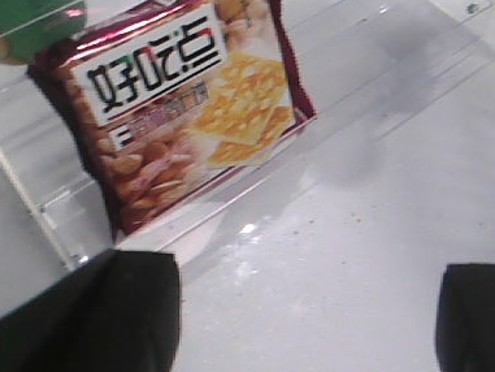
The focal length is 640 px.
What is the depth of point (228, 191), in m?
0.41
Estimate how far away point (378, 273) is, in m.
0.38
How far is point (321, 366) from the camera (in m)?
0.35
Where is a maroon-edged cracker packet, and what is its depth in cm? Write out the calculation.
Location: (177, 91)
Edges: (78, 146), (285, 34)
Size in the image = sqrt((285 - 78)**2 + (146 - 34)**2) = 235 px
Real size ~ 13.7 cm
Distance from the camera = focal length * real size / size in the image = 640 * 13.7 / 235 = 37.3 cm
